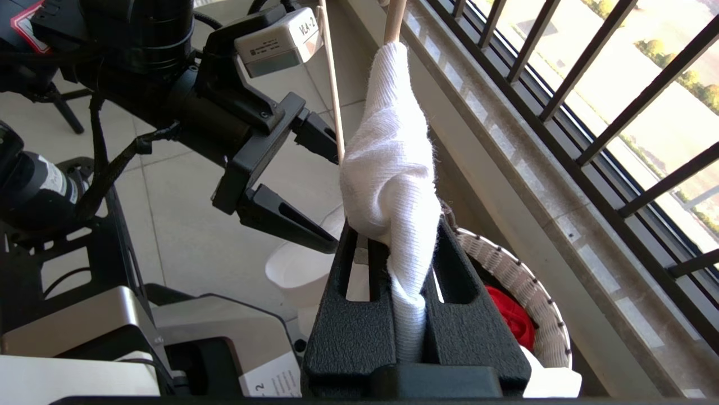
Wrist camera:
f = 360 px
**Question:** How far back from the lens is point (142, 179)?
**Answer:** 108.1 centimetres

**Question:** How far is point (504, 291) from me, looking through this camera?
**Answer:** 68.5 centimetres

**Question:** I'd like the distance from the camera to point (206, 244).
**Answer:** 99.1 centimetres

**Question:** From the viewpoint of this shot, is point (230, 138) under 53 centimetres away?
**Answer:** yep

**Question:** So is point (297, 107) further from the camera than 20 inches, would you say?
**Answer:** nope

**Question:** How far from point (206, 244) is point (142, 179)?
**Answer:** 31.1 centimetres

